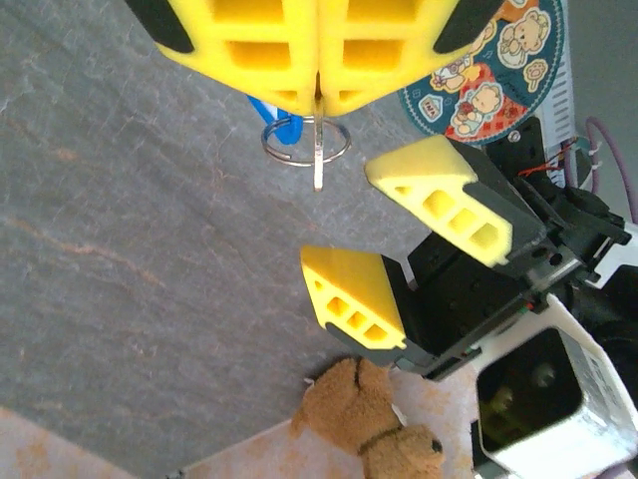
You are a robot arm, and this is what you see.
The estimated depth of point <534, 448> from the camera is 12.7 centimetres.
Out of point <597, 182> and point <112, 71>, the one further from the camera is point <597, 182>.
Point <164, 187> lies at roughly 42.1 centimetres from the camera.
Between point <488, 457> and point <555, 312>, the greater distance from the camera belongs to point <555, 312>.
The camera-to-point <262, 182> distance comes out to 43.9 centimetres.
